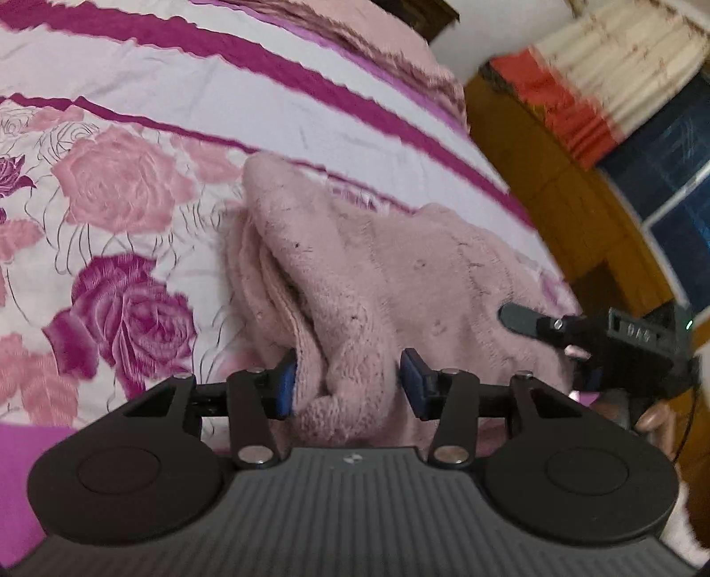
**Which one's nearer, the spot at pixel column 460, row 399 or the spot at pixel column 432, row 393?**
The spot at pixel column 460, row 399

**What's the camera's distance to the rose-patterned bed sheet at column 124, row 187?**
7.6 in

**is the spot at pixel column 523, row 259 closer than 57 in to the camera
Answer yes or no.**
Yes

